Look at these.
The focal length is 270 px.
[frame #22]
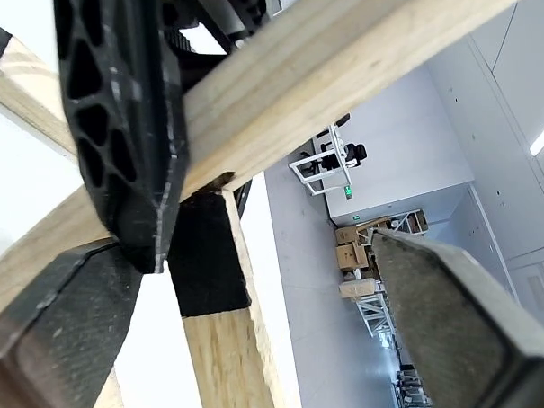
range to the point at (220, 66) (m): 0.07
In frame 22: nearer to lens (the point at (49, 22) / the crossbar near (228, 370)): crossbar near (228, 370)
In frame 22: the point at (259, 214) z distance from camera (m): 0.49
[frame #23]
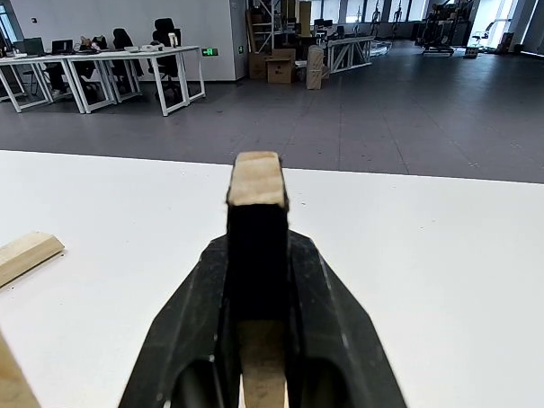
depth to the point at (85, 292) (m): 0.23
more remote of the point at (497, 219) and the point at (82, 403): point at (497, 219)
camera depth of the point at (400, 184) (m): 0.38
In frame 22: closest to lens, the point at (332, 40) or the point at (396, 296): point at (332, 40)
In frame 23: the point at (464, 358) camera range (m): 0.17
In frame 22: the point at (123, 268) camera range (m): 0.08
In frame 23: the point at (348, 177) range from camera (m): 0.40
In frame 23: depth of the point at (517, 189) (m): 0.36
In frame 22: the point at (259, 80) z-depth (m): 0.06
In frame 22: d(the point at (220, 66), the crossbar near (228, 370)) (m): 0.09
